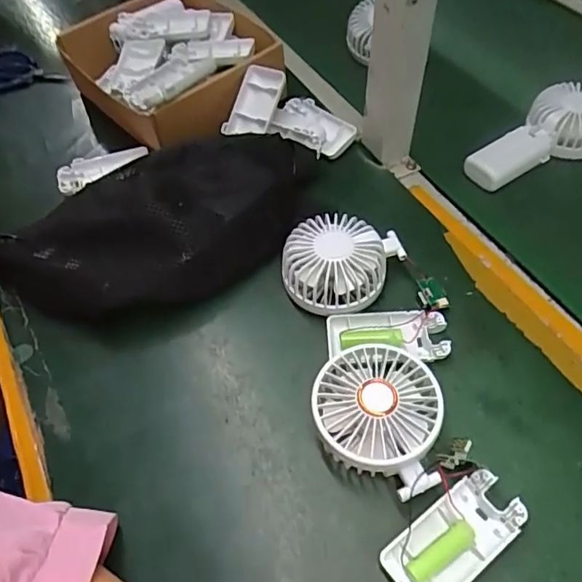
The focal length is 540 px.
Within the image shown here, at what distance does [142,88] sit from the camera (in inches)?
21.73

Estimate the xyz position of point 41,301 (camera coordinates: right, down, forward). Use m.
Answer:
(-0.218, 0.009, 0.477)

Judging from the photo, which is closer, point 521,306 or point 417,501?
point 417,501

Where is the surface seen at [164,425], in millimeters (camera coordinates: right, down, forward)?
(-97, 102, 415)

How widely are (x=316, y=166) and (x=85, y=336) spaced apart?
0.27m

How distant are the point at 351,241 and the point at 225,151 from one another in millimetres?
145

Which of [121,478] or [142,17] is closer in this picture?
[121,478]

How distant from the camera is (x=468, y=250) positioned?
0.49m

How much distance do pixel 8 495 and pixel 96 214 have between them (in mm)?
226

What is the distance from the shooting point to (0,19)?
2.706ft

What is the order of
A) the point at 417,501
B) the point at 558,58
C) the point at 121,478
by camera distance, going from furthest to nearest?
the point at 558,58
the point at 121,478
the point at 417,501

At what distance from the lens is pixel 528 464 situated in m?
0.38

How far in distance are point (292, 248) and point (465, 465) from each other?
212mm

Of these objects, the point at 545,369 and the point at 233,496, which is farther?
the point at 545,369

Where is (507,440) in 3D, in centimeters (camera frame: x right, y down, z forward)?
(15.7, 10.8, 38.9)

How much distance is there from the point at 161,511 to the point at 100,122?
0.47 metres

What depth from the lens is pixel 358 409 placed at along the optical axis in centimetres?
36.5

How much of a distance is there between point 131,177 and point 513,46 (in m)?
0.78

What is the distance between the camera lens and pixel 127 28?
25.58 inches

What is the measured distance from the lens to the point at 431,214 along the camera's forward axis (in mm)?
521

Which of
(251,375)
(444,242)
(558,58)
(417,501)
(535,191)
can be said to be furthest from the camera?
(558,58)

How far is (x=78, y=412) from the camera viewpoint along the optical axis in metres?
0.43

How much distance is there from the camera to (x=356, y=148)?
22.44 inches
